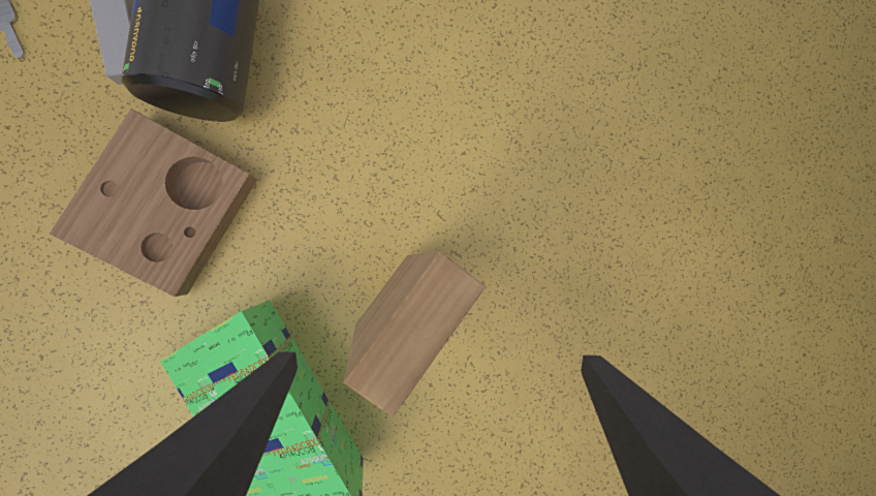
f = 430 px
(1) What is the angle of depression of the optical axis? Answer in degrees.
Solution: 81
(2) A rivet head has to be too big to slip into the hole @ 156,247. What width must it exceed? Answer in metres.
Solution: 0.02
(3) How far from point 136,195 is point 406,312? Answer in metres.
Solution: 0.24
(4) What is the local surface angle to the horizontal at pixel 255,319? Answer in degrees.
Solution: 90
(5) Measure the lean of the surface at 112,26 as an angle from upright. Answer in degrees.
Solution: 90
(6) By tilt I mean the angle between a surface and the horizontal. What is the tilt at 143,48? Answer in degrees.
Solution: 22
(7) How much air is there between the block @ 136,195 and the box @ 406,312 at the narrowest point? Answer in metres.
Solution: 0.12
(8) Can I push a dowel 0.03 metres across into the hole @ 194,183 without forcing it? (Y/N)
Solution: Y
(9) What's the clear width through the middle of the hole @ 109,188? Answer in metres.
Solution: 0.01
